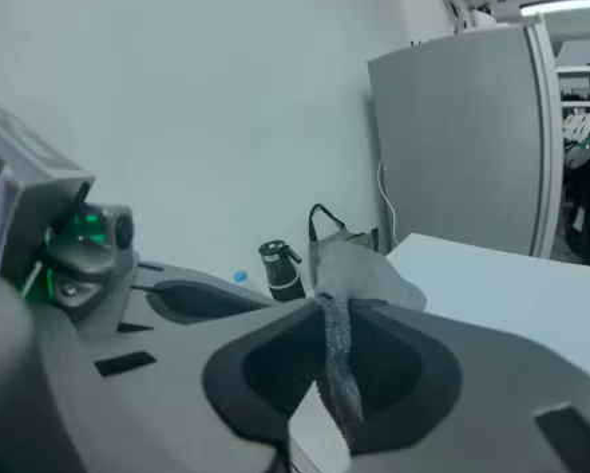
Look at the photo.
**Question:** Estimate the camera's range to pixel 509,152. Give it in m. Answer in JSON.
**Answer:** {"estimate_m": 0.305}

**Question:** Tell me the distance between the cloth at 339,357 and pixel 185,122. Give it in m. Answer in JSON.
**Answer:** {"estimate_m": 0.553}

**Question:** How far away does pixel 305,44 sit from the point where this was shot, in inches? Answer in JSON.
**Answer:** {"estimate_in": 19.4}

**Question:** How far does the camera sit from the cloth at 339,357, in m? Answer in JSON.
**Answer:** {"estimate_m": 0.102}

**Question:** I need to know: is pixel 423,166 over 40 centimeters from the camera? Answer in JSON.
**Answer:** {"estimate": true}

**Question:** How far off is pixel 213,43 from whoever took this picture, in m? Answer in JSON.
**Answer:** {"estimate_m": 0.389}

